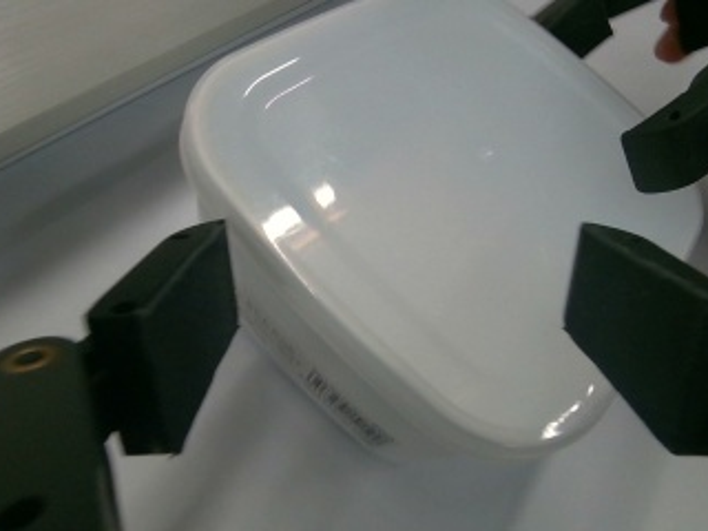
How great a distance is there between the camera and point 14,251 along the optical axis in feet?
0.481

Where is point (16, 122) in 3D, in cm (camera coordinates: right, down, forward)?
(-10.5, -4.4, 15.2)

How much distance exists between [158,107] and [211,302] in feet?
0.402

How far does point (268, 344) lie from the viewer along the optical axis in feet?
0.469

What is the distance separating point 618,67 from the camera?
0.285 metres

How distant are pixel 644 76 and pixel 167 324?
12.61 inches

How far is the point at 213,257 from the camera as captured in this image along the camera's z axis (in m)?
0.097

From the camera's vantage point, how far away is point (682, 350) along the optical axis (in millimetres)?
71

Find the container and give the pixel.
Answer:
(432,222)

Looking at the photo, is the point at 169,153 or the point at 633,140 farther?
the point at 169,153

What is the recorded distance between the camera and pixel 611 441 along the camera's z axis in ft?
0.533

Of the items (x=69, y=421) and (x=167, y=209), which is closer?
(x=69, y=421)

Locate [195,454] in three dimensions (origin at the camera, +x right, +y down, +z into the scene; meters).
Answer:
(-0.043, 0.051, 0.132)

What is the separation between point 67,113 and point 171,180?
0.038m

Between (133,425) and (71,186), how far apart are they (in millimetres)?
113

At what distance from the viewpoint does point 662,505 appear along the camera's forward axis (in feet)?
0.510

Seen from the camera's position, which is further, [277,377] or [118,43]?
[118,43]

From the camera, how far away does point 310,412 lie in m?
0.144
